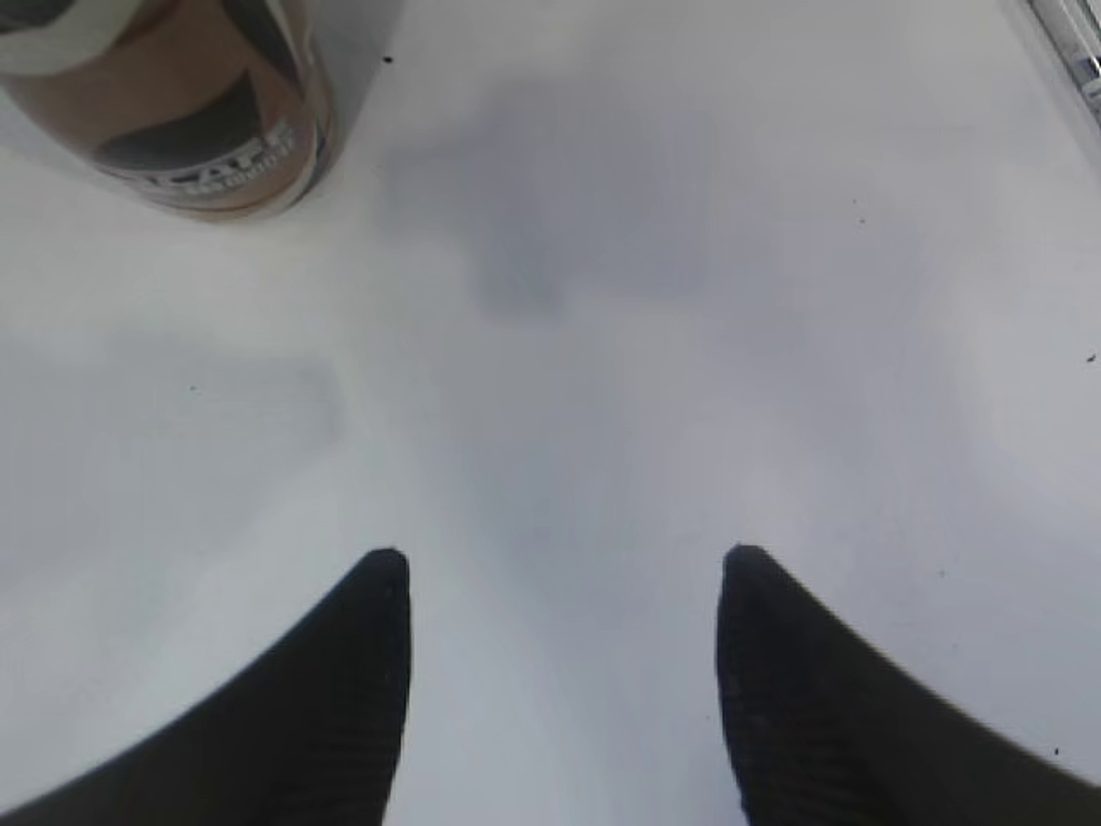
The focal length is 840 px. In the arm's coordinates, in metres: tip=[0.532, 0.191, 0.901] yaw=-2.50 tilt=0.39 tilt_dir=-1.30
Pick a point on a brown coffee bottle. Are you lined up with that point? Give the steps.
Brown coffee bottle: at (190, 105)
Spot straight below the gripper: (498, 493)
Offset right in the image: about -0.060 m
Offset up in the image: about 0.080 m
Image right, in the arm's axes = (cos(yaw), sin(yaw)) = (cos(-2.50), sin(-2.50)) = (-0.801, -0.598)
Image up, in the arm's axes = (-sin(yaw), cos(yaw)) = (0.598, -0.801)
Move = offset right * image right + offset up * image up = -0.060 * (-0.801, -0.598) + 0.080 * (0.598, -0.801) = (0.096, -0.028) m
Goal = tip + move = (0.532, 0.191) + (0.096, -0.028) = (0.628, 0.163) m
Distance to move = sqrt(0.096^2 + (-0.028)^2) = 0.100 m
Lined up (within 0.02 m)? 0.100 >= 0.02, so no
